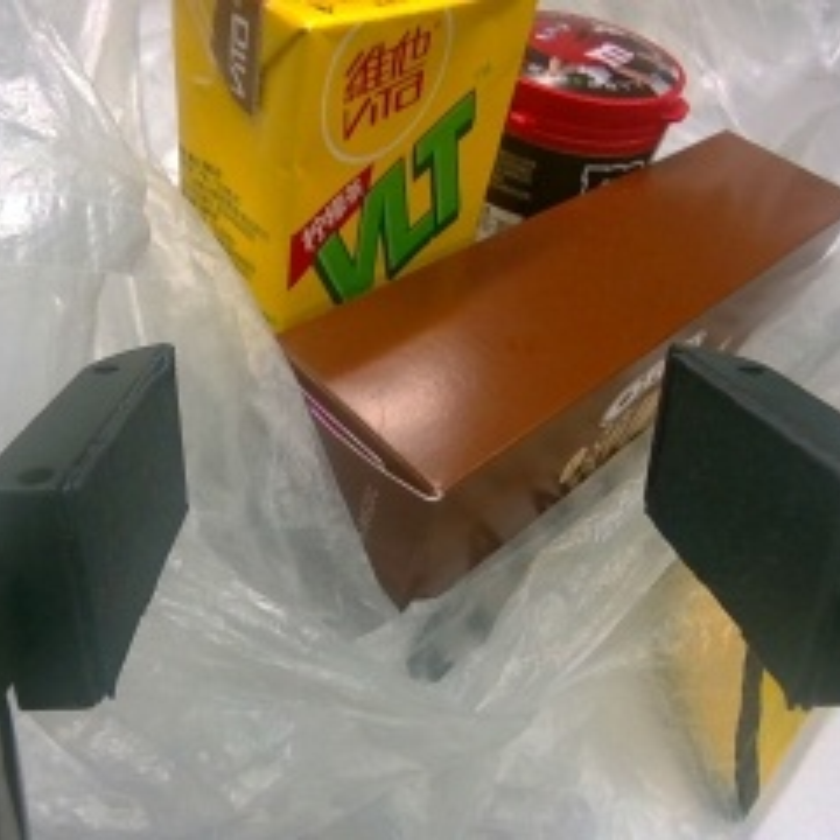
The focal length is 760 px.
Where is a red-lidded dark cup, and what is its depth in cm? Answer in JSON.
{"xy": [593, 96], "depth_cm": 20.2}
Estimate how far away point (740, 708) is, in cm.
15.4
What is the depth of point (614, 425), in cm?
17.1
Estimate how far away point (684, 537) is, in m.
0.102
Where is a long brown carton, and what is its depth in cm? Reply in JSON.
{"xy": [568, 330], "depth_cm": 16.2}
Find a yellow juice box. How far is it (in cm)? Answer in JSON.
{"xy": [341, 138], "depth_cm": 14.6}
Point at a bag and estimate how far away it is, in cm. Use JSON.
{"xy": [743, 726], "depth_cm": 15.1}
